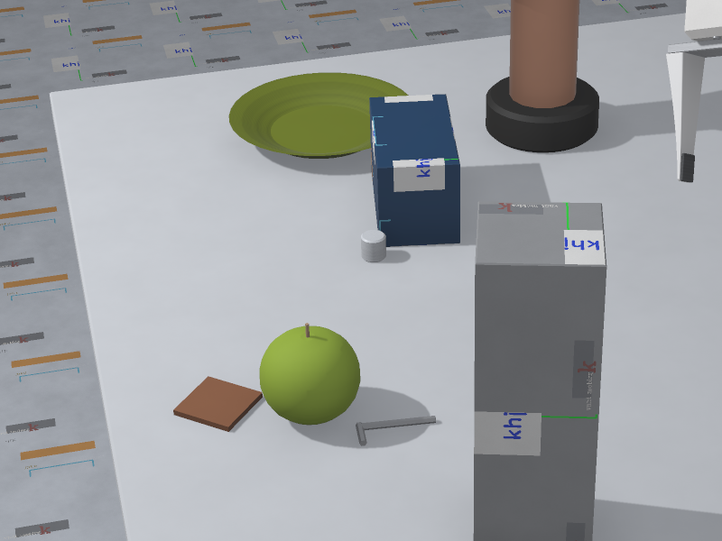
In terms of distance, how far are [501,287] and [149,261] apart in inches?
19.40

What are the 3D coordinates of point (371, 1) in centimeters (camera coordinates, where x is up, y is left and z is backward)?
(63.2, -2.4, -400.1)

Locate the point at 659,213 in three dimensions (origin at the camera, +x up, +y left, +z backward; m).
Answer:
(0.047, -0.245, -1.403)

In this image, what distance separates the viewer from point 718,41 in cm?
105.7

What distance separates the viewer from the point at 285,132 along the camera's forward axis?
1538 mm

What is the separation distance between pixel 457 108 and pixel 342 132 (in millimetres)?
117

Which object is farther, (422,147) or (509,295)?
(422,147)

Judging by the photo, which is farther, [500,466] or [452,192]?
[452,192]

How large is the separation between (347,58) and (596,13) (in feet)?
7.614

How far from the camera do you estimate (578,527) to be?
101.9 centimetres

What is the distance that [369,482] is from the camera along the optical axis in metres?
1.116

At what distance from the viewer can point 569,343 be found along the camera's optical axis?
3.119 feet

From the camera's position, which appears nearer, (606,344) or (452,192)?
(606,344)

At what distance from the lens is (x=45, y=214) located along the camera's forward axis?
10.448 ft

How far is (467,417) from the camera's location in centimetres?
117.2

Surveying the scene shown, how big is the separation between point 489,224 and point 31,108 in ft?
8.966

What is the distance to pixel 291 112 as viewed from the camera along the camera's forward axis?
157.3cm
